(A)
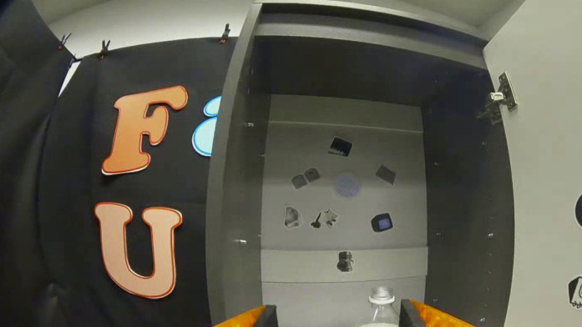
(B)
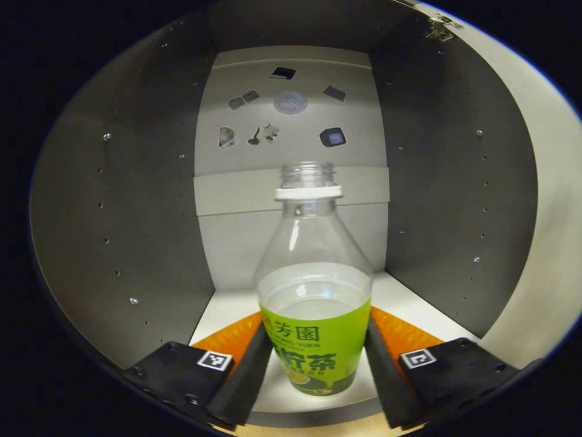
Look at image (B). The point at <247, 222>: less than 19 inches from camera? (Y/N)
Y
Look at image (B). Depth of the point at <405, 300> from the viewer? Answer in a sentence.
From the lens, the point at <405, 300> is about 9.1 inches away.
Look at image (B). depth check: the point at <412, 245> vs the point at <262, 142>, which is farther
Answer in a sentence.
Of the point at <412, 245> and the point at <262, 142>, the one sitting further away is the point at <262, 142>.
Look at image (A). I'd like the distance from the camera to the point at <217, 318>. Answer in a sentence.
Relative to the camera, the point at <217, 318> sits at a depth of 8.3 inches.
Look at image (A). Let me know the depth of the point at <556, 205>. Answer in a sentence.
The z-distance from the camera to the point at <556, 205> is 7.5 inches.
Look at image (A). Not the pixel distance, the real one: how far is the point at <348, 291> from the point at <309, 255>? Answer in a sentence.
Taking depth into account, the point at <348, 291> and the point at <309, 255> are 4.5 inches apart.
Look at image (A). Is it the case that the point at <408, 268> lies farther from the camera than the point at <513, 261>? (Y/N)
Y
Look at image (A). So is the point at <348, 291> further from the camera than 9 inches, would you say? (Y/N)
Y
